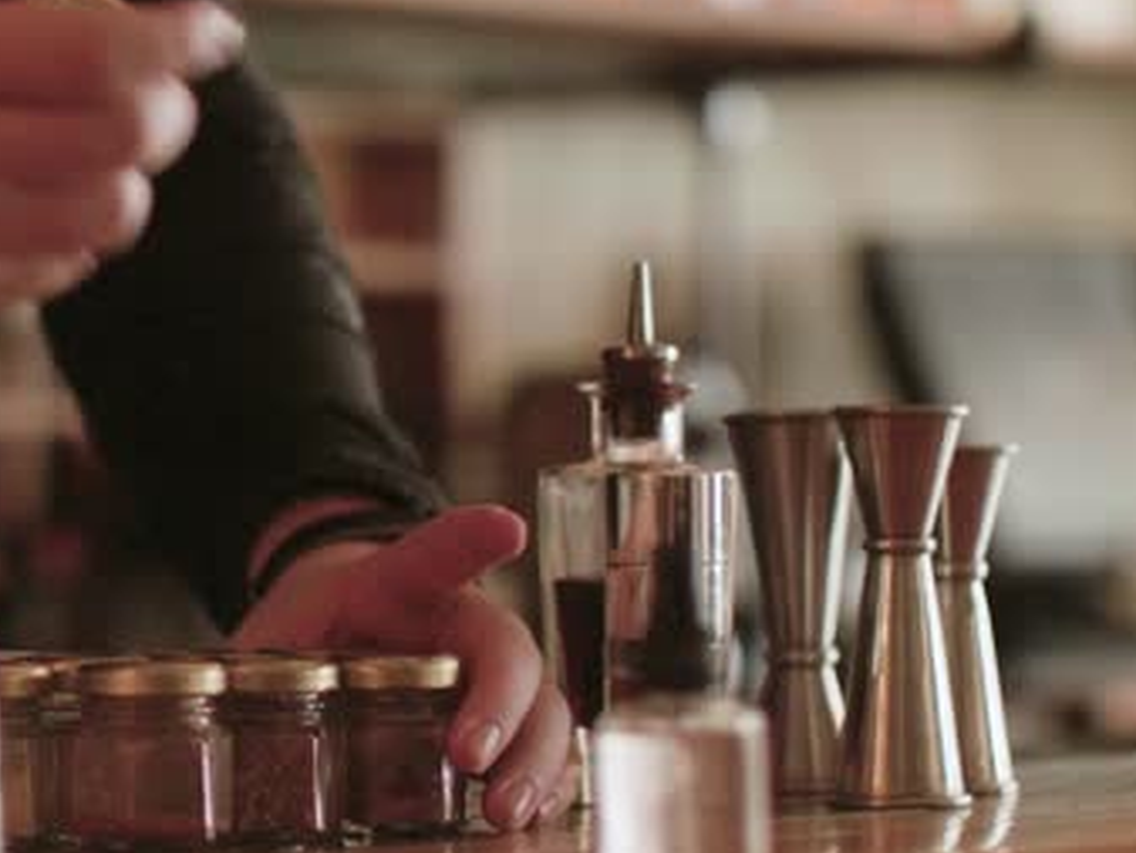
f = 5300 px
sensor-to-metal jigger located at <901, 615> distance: 1.7 meters
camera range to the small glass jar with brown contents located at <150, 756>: 1.5 meters
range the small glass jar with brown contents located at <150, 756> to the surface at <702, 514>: 0.2 meters
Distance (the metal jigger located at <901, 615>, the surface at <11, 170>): 0.5 meters
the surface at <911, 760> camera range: 1.7 meters
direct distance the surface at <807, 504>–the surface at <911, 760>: 0.1 meters
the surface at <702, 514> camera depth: 1.6 meters
